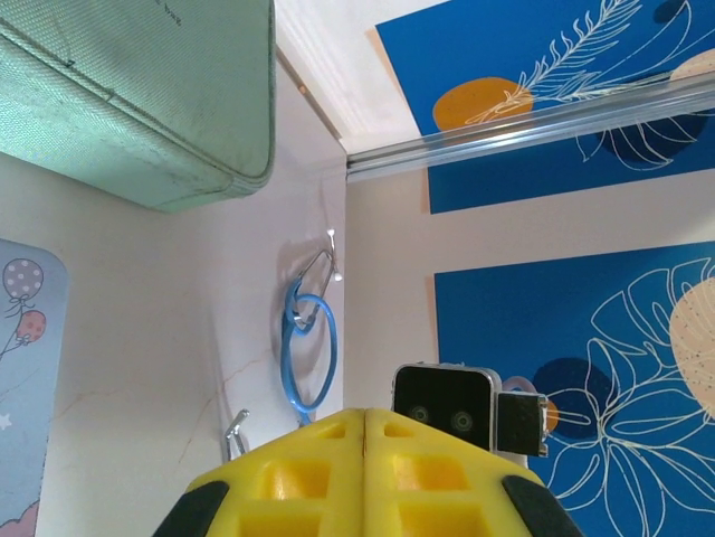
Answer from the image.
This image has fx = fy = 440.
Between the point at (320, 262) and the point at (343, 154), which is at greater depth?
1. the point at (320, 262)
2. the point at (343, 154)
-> 2
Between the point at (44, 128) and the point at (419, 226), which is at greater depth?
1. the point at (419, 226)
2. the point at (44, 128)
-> 1
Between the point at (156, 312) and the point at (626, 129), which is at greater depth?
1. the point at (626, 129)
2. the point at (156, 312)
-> 1
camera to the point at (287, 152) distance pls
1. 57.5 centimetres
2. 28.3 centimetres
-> 1
